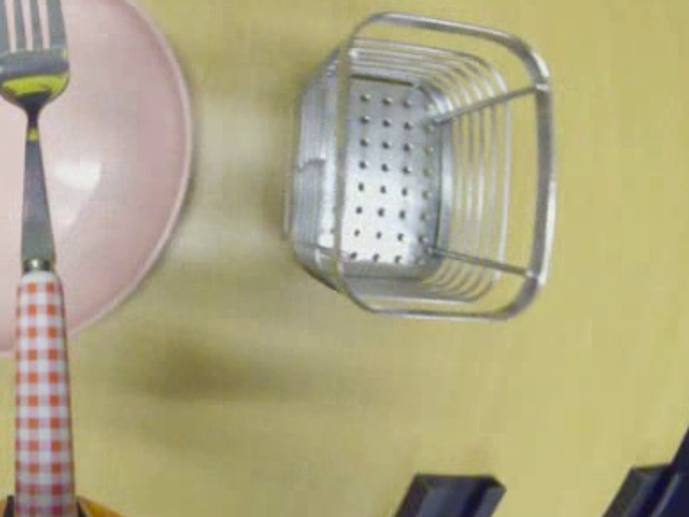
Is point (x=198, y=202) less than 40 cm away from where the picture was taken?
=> yes
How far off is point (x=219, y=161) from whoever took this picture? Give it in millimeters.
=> Roughly 254 mm.
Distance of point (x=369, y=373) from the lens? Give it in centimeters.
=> Close to 27.8 cm.
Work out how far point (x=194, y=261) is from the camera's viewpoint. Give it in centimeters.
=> Around 25.4 cm.
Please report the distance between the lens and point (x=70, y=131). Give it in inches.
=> 9.1 in, roughly.
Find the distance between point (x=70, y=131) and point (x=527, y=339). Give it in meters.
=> They're about 0.262 m apart.
